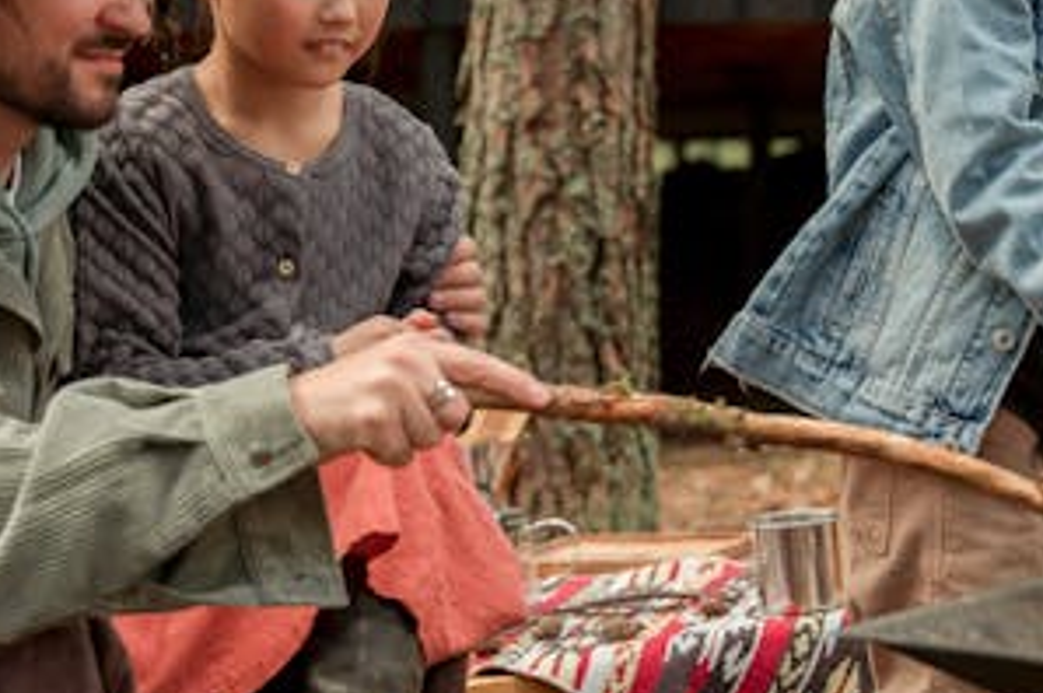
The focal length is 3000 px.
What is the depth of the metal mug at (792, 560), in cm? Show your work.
Edge pixels: (799, 507), (799, 614)
Actual span ~ 13.8 cm
Span in pixels = 614 - 507 = 107 px
Depth = focal length * actual span / span in pixels = 3000 * 13.8 / 107 = 386.9 cm
